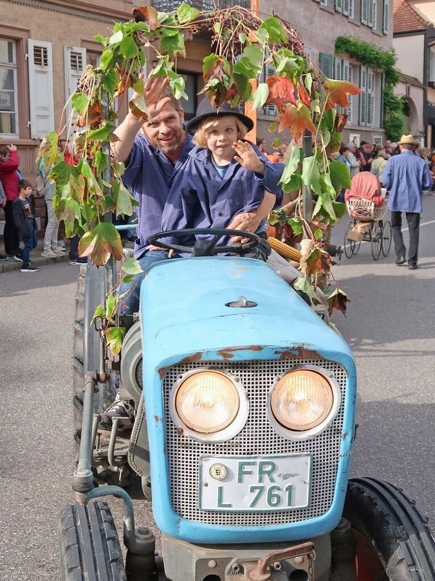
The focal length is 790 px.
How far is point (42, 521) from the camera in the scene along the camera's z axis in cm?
383

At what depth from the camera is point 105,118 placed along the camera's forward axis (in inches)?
135

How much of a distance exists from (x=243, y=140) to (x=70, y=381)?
282 centimetres

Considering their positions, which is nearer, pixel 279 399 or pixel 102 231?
pixel 279 399

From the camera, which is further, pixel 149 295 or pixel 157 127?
pixel 157 127

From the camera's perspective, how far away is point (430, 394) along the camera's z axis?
5.93m

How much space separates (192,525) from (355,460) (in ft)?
8.12

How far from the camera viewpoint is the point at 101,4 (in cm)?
1845

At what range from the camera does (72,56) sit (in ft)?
58.8

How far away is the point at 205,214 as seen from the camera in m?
4.00

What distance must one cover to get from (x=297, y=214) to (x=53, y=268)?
960 cm

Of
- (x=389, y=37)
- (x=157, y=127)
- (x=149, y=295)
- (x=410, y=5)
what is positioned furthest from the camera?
(x=410, y=5)

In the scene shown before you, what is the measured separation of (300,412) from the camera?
2.23 m

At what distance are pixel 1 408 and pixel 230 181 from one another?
2531 mm

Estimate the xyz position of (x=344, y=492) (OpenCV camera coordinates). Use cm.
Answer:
(38, 60, 237)

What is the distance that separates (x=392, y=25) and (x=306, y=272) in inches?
1424

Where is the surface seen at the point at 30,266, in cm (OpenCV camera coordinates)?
(-303, -39, 1288)

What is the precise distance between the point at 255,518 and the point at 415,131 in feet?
139

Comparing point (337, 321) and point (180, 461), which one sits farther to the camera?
point (337, 321)

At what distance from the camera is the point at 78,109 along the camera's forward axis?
3406 mm

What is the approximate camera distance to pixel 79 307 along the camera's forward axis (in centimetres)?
482

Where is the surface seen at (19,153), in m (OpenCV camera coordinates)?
(-4.13, -2.86, 16.59)

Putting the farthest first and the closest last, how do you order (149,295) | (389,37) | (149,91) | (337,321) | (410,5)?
(410,5) → (389,37) → (337,321) → (149,91) → (149,295)
